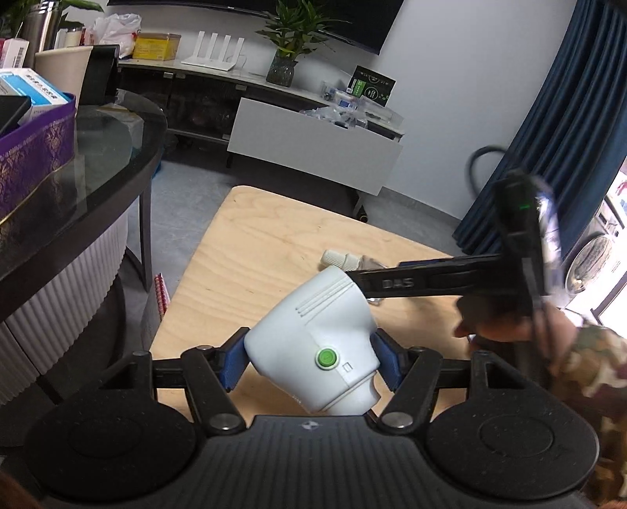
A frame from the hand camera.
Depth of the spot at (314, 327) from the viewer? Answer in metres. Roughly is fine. 0.12
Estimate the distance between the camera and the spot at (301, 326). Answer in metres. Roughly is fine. 0.12
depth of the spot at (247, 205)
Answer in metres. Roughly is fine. 0.36
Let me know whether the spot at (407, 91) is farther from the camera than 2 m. nope
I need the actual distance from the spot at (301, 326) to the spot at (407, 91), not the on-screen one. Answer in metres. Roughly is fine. 1.50
